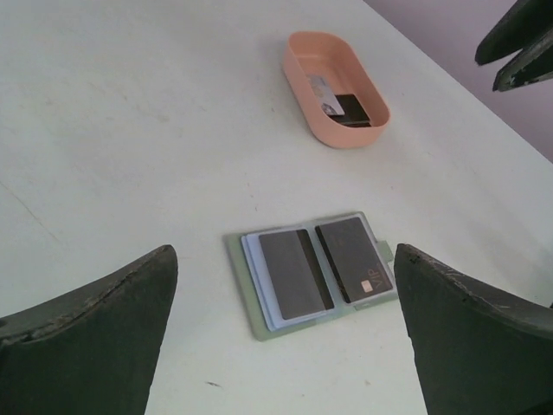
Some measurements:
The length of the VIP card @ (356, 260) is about 86 mm.
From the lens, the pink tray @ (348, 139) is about 452 mm away.
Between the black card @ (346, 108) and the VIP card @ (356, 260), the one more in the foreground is the VIP card.
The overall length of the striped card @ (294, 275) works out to 85 mm.
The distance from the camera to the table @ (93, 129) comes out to 397 mm.
